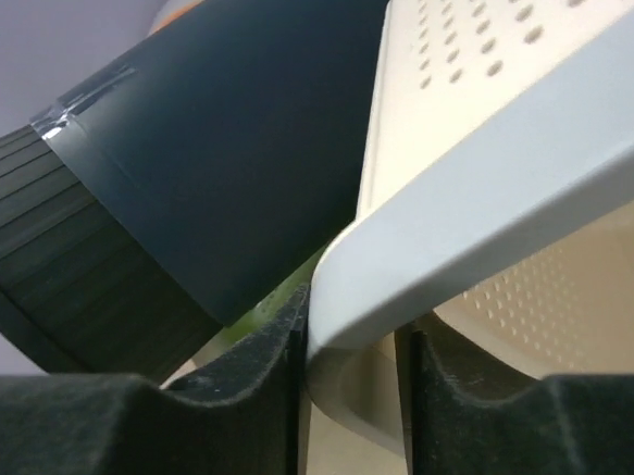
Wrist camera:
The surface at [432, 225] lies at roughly 90 mm from the camera.
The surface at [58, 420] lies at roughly 34 mm from the camera.
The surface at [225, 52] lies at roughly 332 mm from the camera.
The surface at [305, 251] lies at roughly 367 mm from the camera.
